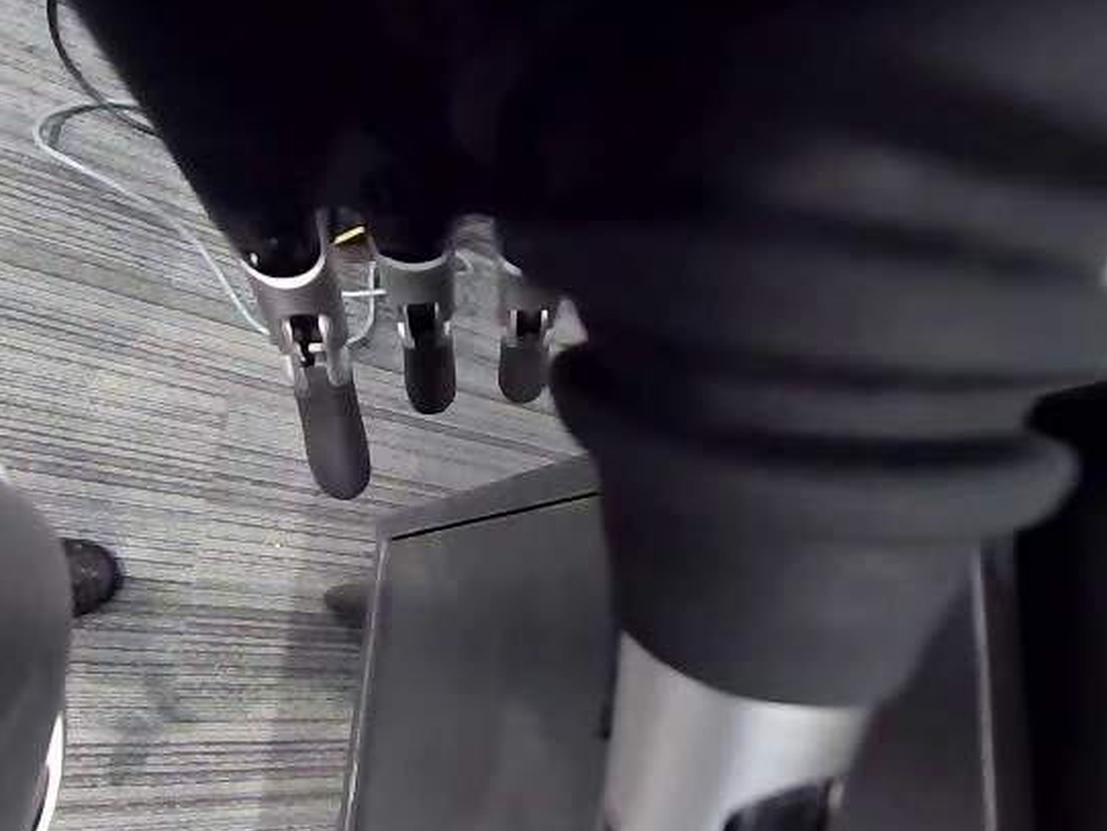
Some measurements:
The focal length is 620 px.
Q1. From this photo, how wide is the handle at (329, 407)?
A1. 1.4 centimetres

